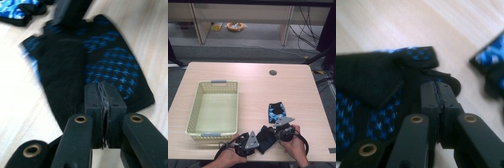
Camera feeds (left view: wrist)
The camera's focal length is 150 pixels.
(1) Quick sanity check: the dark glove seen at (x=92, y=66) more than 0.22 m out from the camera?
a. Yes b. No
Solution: b
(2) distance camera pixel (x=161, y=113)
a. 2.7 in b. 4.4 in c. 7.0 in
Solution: b
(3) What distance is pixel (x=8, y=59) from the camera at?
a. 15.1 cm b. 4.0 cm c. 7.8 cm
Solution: a
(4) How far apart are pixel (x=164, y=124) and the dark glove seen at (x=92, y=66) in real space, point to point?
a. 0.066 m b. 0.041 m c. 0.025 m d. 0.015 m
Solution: a
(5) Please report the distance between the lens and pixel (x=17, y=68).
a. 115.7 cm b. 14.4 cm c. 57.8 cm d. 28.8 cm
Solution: b
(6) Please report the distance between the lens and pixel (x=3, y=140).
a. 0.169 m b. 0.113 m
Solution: b
